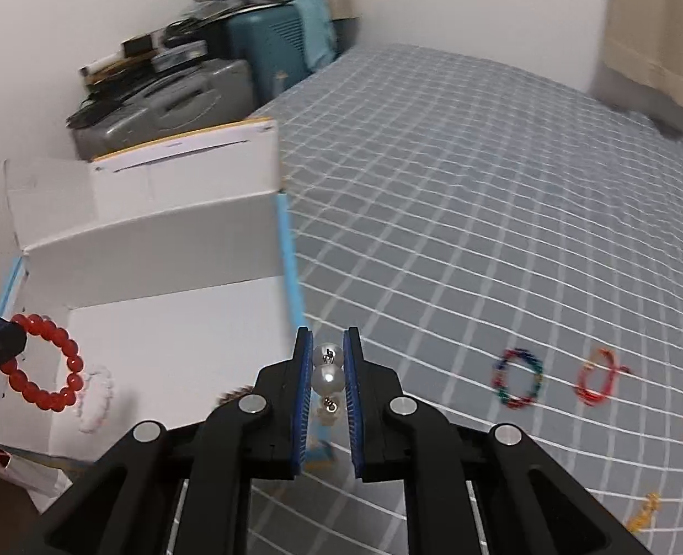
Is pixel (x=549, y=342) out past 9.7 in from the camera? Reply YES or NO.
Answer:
YES
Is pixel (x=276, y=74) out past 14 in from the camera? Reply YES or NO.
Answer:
YES
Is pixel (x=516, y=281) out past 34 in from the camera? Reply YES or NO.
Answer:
NO
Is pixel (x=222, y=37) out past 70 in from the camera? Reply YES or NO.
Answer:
NO
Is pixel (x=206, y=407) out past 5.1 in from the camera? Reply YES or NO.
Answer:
YES
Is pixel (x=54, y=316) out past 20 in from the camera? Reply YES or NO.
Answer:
NO
